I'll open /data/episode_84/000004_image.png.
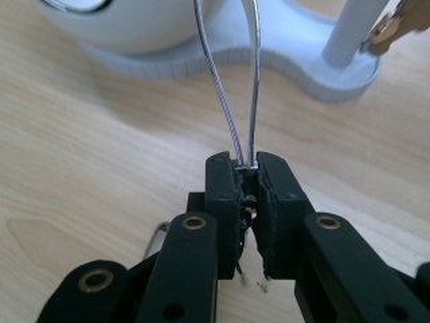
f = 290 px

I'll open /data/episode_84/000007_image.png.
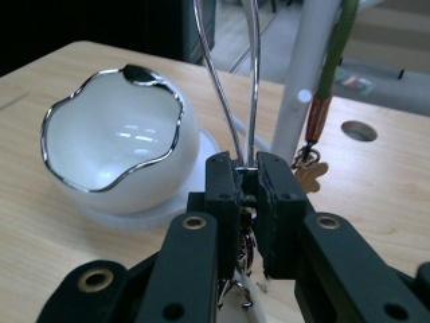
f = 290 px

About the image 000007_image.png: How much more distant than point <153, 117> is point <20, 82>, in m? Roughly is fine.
0.16 m

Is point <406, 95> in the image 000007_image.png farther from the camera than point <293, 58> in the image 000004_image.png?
yes

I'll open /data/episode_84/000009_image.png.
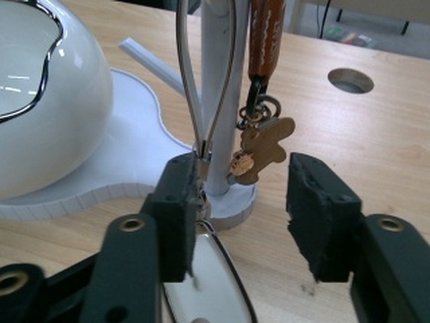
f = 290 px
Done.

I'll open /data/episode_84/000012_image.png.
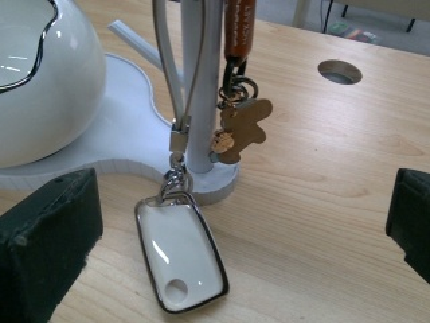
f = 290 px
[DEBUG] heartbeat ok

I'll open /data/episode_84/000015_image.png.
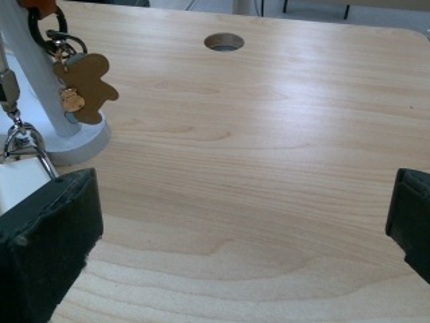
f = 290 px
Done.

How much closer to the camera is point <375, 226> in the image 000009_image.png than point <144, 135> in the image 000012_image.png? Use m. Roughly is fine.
0.17 m

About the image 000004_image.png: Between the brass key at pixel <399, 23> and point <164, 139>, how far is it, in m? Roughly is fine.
0.15 m

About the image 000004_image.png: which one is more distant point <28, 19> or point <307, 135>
point <28, 19>

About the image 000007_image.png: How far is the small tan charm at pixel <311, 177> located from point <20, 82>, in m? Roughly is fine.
0.47 m

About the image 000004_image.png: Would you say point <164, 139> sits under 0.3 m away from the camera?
yes

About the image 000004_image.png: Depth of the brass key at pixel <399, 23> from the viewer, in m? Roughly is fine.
0.16 m

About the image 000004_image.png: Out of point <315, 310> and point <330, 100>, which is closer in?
point <315, 310>

